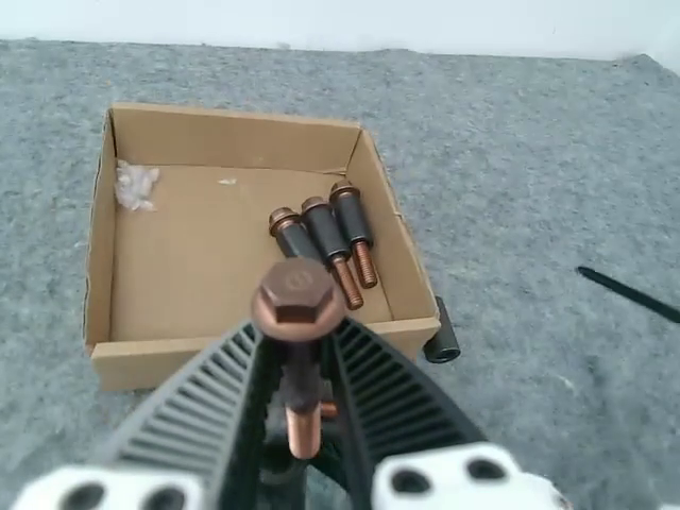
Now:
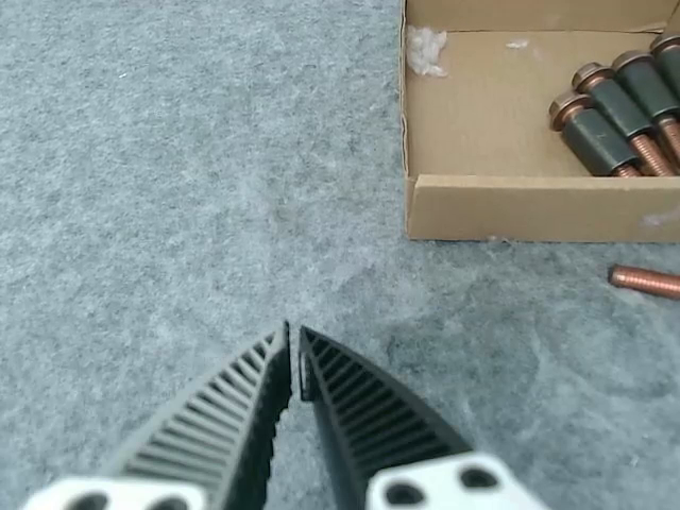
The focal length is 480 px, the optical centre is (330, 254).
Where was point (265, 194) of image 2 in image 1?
out of view
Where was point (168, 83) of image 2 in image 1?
out of view
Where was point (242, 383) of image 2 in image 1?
on the gripper
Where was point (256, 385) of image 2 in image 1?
on the gripper
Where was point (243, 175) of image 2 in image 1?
out of view
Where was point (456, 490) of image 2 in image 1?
on the gripper
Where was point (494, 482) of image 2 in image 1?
on the gripper
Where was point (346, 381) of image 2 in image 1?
on the gripper
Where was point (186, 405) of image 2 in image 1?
on the gripper
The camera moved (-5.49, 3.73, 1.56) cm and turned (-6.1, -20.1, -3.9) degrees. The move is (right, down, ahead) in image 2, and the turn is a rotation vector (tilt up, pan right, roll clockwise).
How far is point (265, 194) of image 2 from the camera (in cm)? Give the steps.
Same point in image 1: out of view, so can't triangulate
Estimated depth ≈ 22.9 cm
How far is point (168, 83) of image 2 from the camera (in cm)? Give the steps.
Same point in image 1: out of view, so can't triangulate
Estimated depth ≈ 26.1 cm
